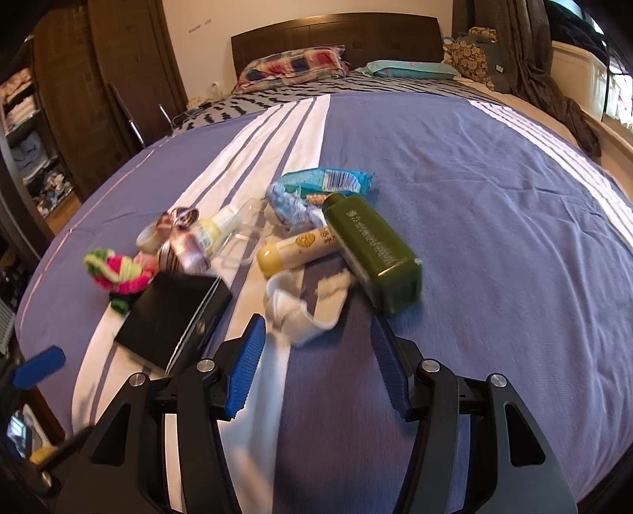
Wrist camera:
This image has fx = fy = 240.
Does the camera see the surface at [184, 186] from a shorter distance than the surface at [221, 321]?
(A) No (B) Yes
(A) No
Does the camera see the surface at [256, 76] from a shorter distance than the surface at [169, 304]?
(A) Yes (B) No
(B) No
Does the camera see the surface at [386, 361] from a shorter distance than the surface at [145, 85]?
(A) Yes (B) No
(A) Yes
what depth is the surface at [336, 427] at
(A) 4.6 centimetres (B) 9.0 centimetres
(B) 9.0 centimetres
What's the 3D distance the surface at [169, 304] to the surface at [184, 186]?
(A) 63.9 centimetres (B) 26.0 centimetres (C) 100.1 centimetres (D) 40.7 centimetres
(B) 26.0 centimetres
